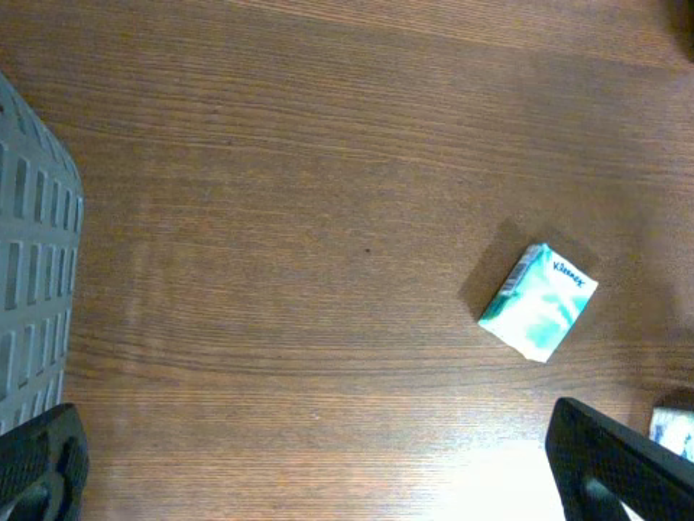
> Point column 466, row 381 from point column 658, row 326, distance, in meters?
They're about 0.178 m apart.
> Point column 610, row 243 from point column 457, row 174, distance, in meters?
They're about 0.145 m apart.
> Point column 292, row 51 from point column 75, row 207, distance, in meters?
They're about 0.191 m apart.
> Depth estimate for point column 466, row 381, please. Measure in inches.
Looks like 14.6 in.
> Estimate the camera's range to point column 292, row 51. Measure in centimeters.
It's 34.9 cm away.
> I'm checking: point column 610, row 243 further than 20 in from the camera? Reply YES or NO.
NO.
